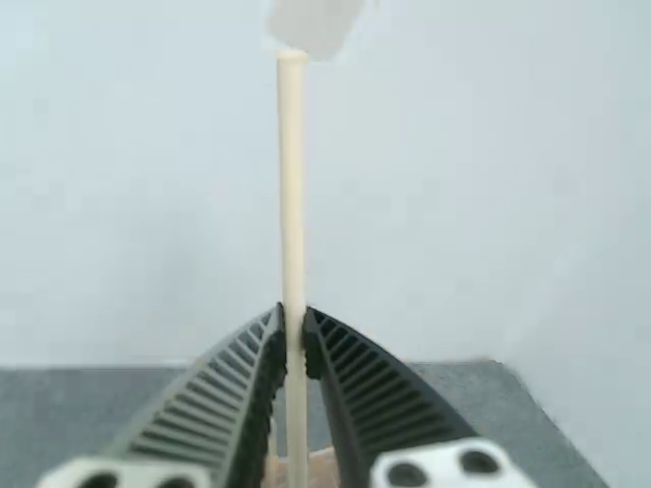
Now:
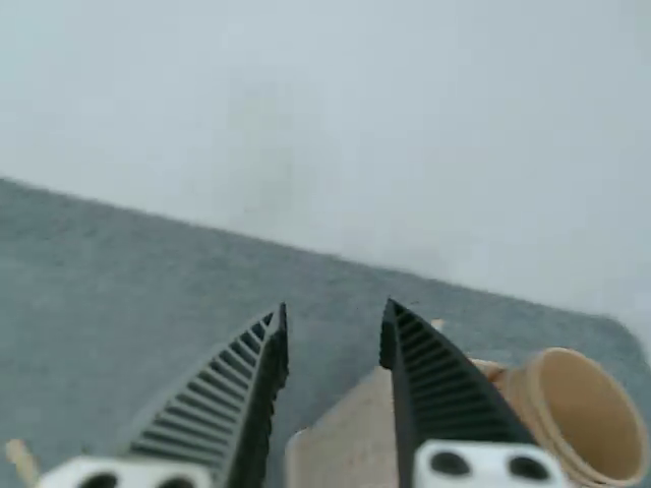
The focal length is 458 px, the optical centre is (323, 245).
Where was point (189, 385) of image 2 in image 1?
on the gripper
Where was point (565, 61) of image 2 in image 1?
[366, 142]
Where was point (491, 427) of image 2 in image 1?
on the gripper
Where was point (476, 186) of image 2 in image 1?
[325, 264]
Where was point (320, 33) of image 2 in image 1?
[124, 147]
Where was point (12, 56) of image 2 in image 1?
out of view
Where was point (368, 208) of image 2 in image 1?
[225, 307]
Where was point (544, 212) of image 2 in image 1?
[395, 276]
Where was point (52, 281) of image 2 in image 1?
out of view
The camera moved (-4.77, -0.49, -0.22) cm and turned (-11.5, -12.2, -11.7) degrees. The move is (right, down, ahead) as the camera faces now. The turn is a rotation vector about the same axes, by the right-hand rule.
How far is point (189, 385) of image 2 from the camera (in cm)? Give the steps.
In image 1: it moves with the camera, so can't triangulate
Depth by eye ≈ 9.6 cm
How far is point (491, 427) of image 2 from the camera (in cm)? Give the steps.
In image 1: it moves with the camera, so can't triangulate
Depth by eye ≈ 8.4 cm
